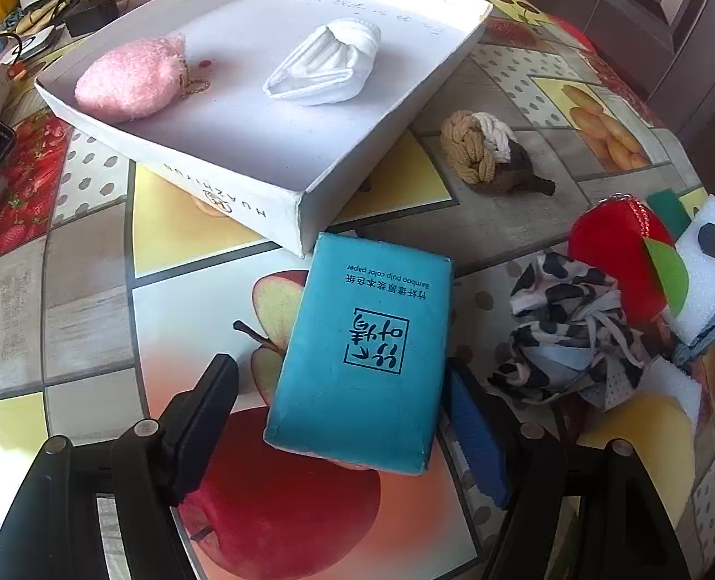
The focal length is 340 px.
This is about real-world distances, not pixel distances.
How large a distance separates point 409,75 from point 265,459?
23.2 cm

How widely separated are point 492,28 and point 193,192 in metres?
0.355

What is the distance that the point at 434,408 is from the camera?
0.323 ft

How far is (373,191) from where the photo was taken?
15.6 centimetres

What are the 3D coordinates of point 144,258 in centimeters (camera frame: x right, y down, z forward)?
(-9.2, -1.3, 12.8)

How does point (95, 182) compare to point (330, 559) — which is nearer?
point (330, 559)

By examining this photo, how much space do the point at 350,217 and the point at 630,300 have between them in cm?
13.3

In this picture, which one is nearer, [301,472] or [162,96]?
[301,472]

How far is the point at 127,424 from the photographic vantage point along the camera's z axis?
101 millimetres

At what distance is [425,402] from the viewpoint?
0.323 ft

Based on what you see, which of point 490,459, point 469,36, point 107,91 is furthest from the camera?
point 469,36

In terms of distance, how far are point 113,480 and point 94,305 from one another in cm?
9.4

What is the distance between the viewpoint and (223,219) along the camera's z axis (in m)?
0.140

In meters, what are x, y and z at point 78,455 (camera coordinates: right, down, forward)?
(-0.074, 0.046, 0.060)

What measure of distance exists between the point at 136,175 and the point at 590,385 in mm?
229

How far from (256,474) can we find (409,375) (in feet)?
0.209

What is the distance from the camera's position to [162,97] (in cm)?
14.0

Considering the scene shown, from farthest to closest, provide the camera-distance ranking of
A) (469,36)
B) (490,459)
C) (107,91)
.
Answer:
(469,36)
(107,91)
(490,459)

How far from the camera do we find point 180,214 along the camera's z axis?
0.453ft

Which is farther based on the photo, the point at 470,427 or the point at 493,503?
the point at 493,503

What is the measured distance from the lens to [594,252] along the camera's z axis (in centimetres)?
13.0

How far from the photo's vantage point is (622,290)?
0.387 feet

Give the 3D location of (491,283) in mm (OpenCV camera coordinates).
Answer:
(61, -3, 146)
